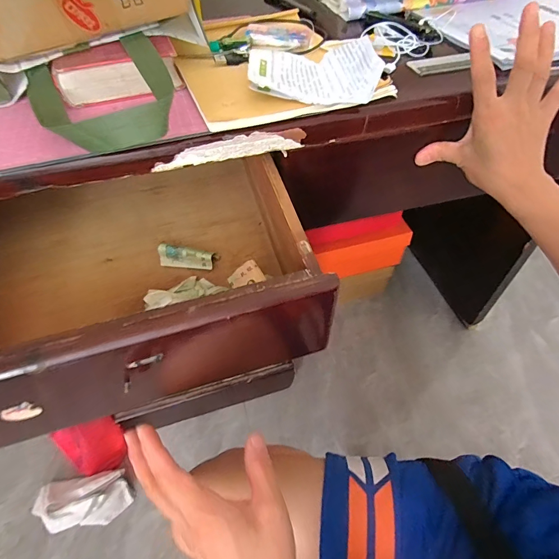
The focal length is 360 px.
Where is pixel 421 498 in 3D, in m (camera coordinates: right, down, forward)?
(0.156, 0.238, 0.399)

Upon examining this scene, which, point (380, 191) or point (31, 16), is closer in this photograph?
point (31, 16)

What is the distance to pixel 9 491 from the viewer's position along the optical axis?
31.60 inches

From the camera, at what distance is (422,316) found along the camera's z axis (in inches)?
38.30

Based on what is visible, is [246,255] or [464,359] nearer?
[246,255]

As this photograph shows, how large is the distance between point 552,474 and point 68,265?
97.1cm

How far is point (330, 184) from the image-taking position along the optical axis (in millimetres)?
1027

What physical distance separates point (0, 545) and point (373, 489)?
0.76m

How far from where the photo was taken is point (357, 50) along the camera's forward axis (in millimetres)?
331

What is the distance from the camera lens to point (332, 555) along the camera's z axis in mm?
391

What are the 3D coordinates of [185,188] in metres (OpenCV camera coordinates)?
(-0.127, -0.126, 0.493)

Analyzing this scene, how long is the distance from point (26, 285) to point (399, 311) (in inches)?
33.51

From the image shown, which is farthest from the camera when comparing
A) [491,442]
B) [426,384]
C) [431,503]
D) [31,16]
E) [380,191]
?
[380,191]

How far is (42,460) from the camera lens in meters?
0.83

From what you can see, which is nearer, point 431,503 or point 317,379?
point 431,503

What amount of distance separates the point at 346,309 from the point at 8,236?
0.71 meters

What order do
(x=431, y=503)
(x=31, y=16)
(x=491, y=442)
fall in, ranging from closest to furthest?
(x=31, y=16) < (x=431, y=503) < (x=491, y=442)

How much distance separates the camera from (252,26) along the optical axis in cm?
44.6

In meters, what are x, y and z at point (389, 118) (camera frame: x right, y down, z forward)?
(0.110, -0.161, 0.346)

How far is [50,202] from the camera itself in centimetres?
48.7

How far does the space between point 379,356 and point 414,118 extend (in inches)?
27.09

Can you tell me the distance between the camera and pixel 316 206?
1066mm

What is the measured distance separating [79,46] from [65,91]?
4.9cm
